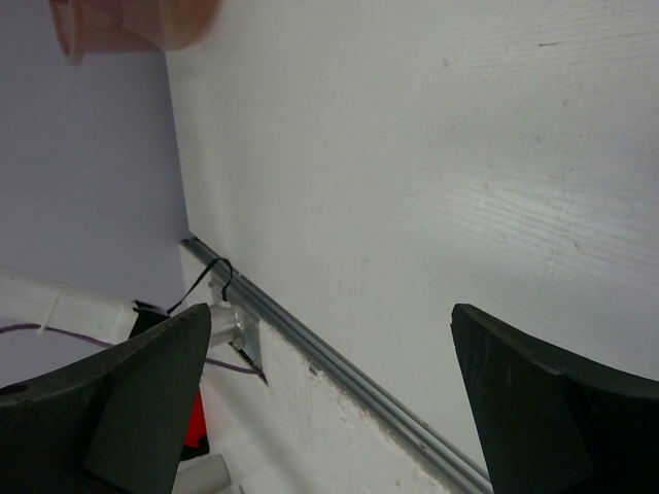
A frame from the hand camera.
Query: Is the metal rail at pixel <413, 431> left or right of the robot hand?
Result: right
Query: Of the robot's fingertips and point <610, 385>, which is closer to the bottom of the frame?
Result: point <610, 385>
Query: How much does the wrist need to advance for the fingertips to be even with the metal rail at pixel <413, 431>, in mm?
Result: 30 millimeters
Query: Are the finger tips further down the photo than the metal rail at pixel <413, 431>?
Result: no
